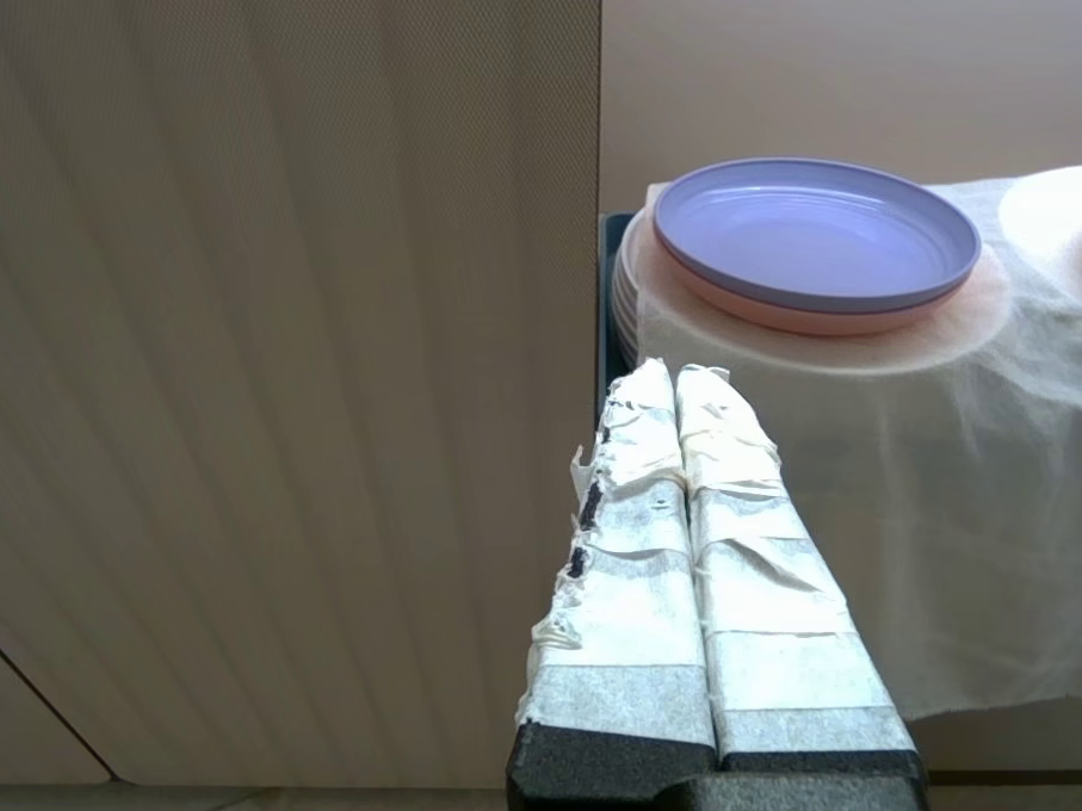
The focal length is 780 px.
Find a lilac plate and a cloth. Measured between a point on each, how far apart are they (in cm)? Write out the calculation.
Lilac plate: pixel (822, 236), depth ≈ 51.1 cm
Cloth: pixel (1081, 478), depth ≈ 44.0 cm
Difference across the image ≈ 20.1 cm
Depth difference = 51.1 - 44.0 = 7.1 cm
Straight-line distance = √(difference across the image² + depth difference²) = √(20.1² + 7.1²) = 21.3 cm
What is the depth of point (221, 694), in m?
0.571
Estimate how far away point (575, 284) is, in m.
0.331
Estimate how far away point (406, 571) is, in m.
0.466
